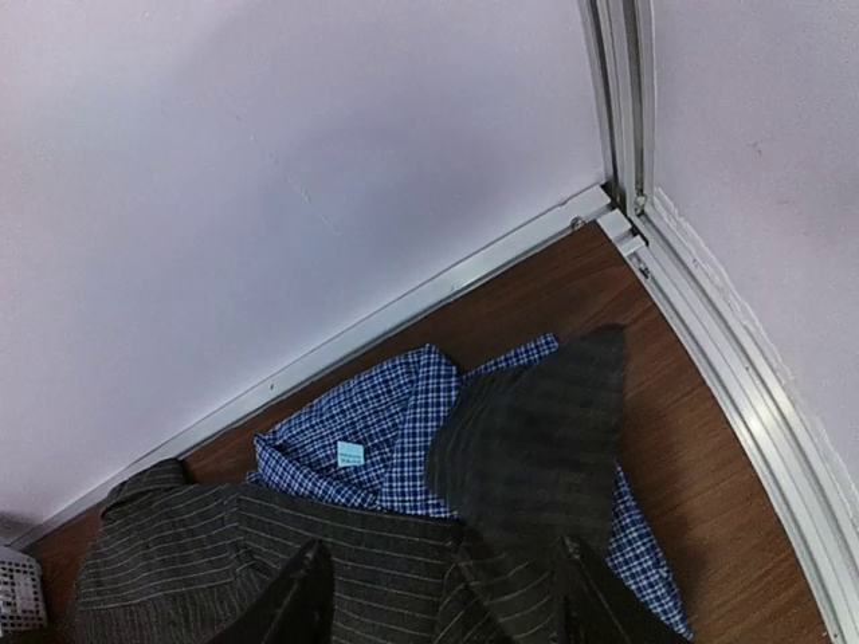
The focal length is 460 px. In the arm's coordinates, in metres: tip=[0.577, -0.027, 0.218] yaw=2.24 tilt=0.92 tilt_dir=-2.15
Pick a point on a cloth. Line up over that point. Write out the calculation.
Cloth: pixel (392, 408)
Spot straight below the gripper: (544, 535)
Offset right in the picture: about -0.101 m
Offset up in the picture: about 0.082 m
Picture right, in the arm's axes = (cos(yaw), sin(yaw)) = (cos(2.24), sin(2.24)) = (-0.620, 0.784)
Picture up, in the arm's axes = (-sin(yaw), cos(yaw)) = (-0.784, -0.620)
Move = offset right * picture right + offset up * picture up = -0.101 * (-0.620, 0.784) + 0.082 * (-0.784, -0.620) = (-0.002, -0.130) m
Target = tip + move = (0.577, -0.027) + (-0.002, -0.130) = (0.575, -0.157) m
Length of the move = sqrt((-0.002)^2 + (-0.130)^2) = 0.130 m
Lined up before the move (within 0.02 m)? 0.130 >= 0.02, so no
